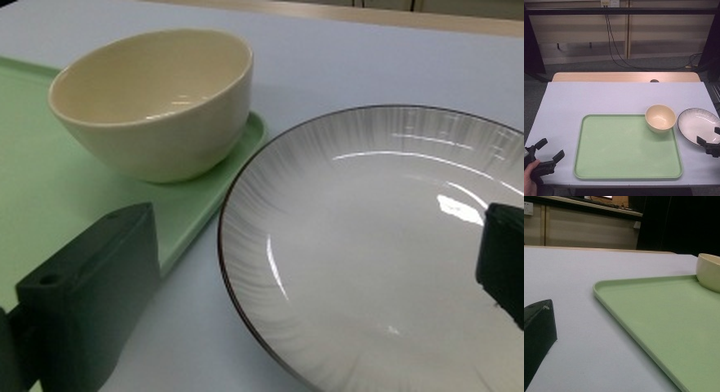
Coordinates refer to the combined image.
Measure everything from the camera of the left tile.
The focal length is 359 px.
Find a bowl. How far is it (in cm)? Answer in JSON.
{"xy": [155, 102], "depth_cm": 27.1}
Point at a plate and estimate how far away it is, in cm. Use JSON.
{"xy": [398, 244], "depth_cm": 18.8}
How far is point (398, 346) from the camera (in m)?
0.152
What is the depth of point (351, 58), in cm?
33.8
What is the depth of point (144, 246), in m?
0.081
